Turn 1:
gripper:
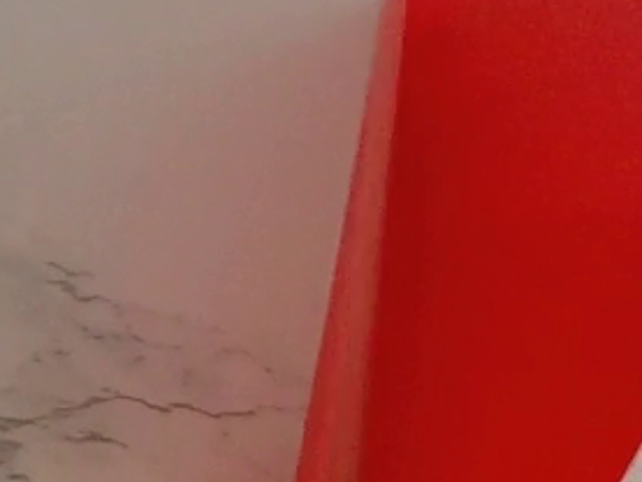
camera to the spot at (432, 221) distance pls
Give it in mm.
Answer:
150 millimetres
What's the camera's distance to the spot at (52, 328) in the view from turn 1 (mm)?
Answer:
136 millimetres
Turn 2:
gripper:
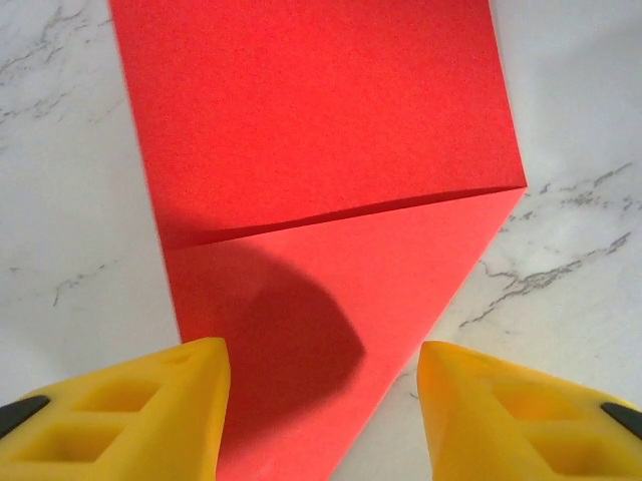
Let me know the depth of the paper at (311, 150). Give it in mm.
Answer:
117 millimetres
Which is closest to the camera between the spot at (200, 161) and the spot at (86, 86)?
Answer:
the spot at (200, 161)
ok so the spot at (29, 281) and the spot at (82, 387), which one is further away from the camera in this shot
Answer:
the spot at (29, 281)
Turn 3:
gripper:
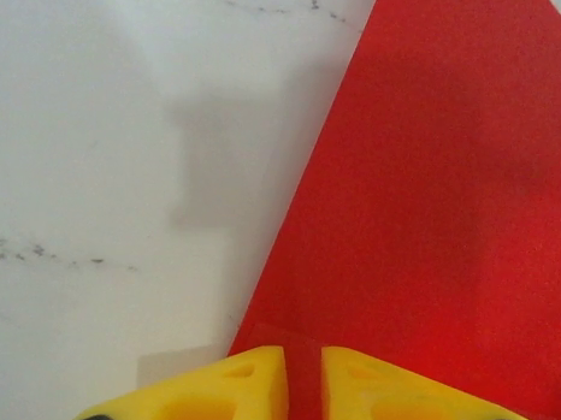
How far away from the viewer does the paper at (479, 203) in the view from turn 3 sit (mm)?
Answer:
109 millimetres
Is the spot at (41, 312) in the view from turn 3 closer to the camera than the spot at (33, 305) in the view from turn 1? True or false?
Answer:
true
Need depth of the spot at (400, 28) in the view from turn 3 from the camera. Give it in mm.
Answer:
103 millimetres
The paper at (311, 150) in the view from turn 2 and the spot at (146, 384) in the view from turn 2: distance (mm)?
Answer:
76 millimetres
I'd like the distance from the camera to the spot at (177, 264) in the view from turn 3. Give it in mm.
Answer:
86 millimetres
